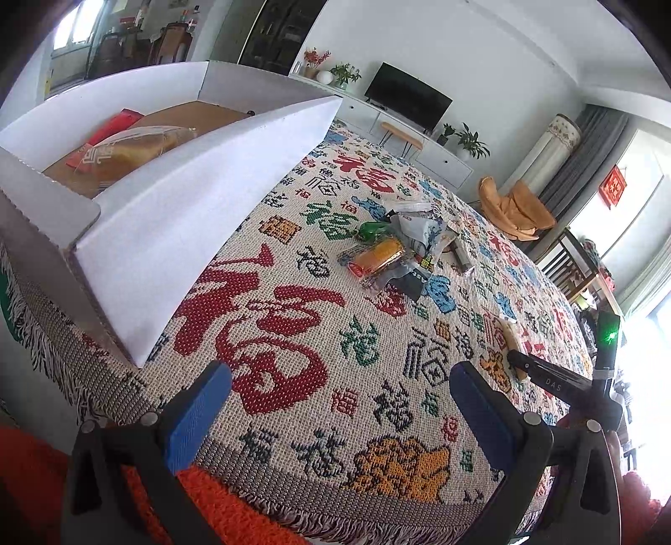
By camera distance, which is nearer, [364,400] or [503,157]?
[364,400]

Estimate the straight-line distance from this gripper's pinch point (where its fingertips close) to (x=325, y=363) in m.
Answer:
0.048

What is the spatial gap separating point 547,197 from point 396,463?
3034 mm

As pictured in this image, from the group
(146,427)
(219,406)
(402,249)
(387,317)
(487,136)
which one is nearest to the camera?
(146,427)

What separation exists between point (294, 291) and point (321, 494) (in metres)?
0.146

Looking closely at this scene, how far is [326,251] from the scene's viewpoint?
0.247m

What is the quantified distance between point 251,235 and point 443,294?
22.2 cm

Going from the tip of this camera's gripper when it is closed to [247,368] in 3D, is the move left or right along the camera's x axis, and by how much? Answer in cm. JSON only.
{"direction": "left", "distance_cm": 5.7}

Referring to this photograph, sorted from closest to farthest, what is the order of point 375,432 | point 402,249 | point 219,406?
point 219,406 → point 375,432 → point 402,249

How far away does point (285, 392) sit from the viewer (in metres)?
0.149

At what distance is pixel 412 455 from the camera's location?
0.152 m

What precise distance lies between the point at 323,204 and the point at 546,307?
572 mm

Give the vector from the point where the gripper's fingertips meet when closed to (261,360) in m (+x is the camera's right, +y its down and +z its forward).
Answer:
(-0.049, 0.011, 0.024)

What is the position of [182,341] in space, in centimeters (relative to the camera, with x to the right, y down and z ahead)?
(-9.8, 3.3, 13.7)

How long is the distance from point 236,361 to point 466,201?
311.2 centimetres

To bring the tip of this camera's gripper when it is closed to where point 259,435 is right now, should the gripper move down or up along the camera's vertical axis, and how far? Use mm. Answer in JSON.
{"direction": "down", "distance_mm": 49}

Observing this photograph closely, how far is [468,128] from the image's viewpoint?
221.3cm

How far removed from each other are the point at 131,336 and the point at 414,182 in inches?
22.66

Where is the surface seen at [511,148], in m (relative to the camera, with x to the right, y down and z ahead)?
(1.972, -1.612, 2.152)

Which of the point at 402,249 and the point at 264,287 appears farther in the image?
the point at 402,249

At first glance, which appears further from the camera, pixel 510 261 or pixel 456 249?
pixel 510 261

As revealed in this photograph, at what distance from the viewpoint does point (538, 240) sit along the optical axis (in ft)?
6.655

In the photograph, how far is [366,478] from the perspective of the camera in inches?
5.14

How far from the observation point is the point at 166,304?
126 mm

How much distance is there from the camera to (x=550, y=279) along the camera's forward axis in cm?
179.7

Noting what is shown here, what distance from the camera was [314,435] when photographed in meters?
0.138

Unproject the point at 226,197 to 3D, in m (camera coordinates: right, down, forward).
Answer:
(-0.074, -0.060, 0.151)
